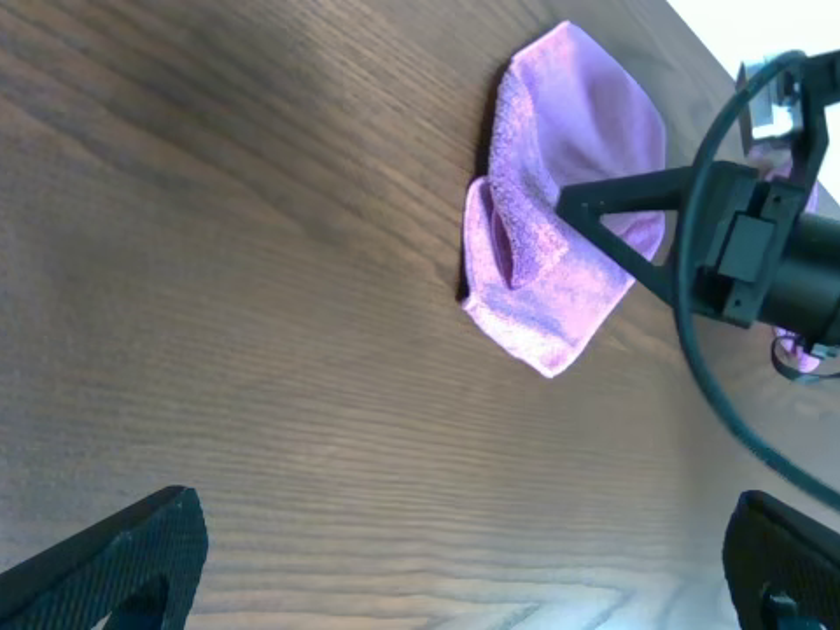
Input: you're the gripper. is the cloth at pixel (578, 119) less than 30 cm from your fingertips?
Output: No.
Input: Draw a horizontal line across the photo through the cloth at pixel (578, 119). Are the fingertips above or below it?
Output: Below.
